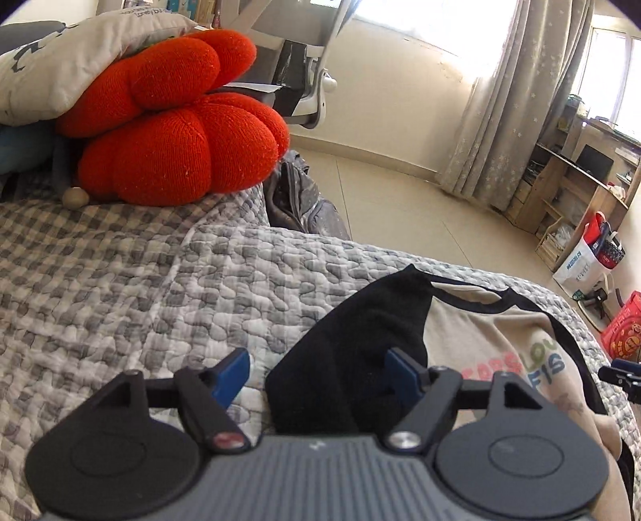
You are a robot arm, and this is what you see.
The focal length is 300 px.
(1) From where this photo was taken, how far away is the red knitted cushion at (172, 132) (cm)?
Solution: Maybe 30.7 cm.
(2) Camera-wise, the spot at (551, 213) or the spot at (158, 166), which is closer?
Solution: That would be the spot at (158, 166).
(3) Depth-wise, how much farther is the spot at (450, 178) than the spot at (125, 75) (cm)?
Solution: Around 165.5 cm deeper.
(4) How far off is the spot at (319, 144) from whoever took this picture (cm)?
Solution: 200.5 cm, roughly.
